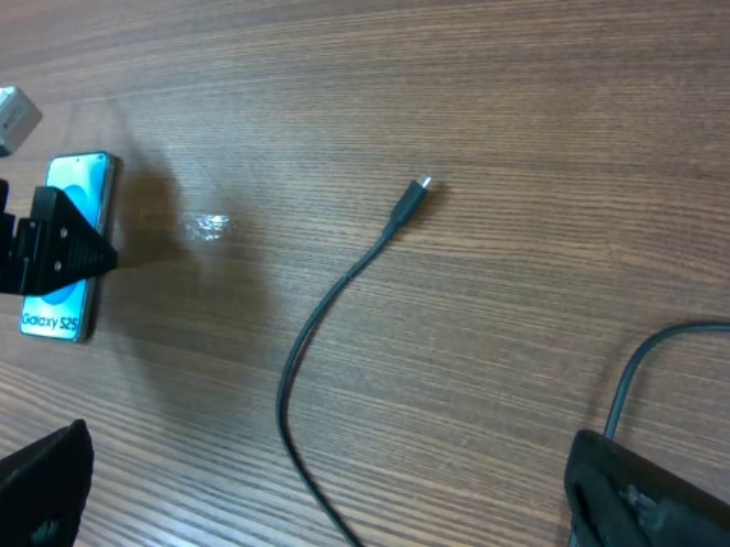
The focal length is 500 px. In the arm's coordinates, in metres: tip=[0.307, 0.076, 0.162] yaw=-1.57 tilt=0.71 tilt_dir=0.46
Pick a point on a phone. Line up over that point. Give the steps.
Phone: at (55, 312)
Going straight down, the gripper lands at: (451, 403)
Offset right in the picture ≈ -0.284 m
Offset up in the picture ≈ 0.057 m
Picture right, in the arm's axes = (cos(yaw), sin(yaw)) = (cos(-1.57), sin(-1.57)) = (0.001, -1.000)
Picture up, in the arm's axes = (-sin(yaw), cos(yaw)) = (1.000, 0.001)
Move = offset right × picture right + offset up × picture up = -0.284 × (0.001, -1.000) + 0.057 × (1.000, 0.001) = (0.057, 0.284) m
Goal = tip + move = (0.307, 0.076) + (0.057, 0.284) = (0.364, 0.360) m
Distance to move = √(0.057² + 0.284²) = 0.290 m
Lined up to begin with (within 0.02 m)? 0.290 ≥ 0.02, so no
